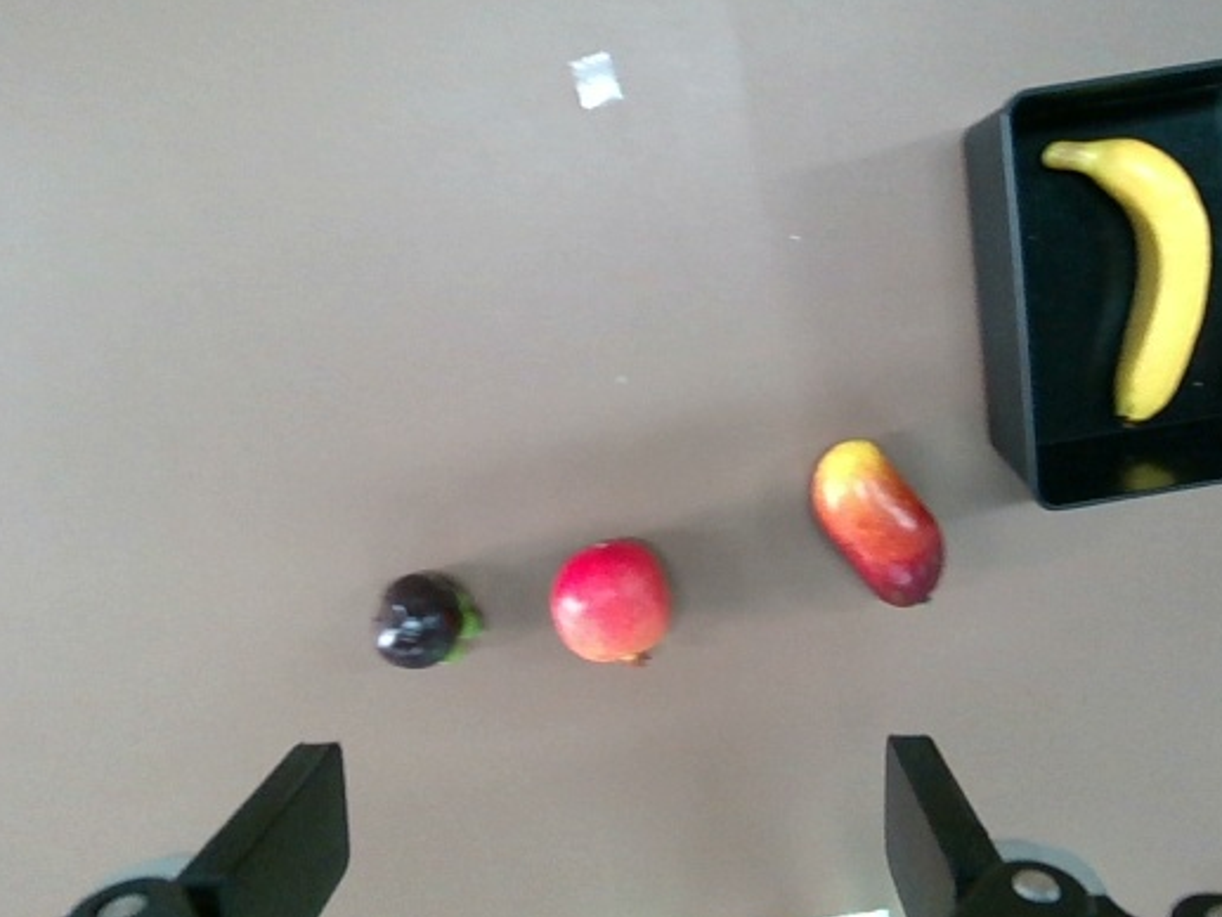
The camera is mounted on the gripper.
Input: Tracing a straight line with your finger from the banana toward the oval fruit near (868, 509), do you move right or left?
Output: Left.
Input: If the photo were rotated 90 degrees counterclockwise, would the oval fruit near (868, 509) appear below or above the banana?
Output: Below.
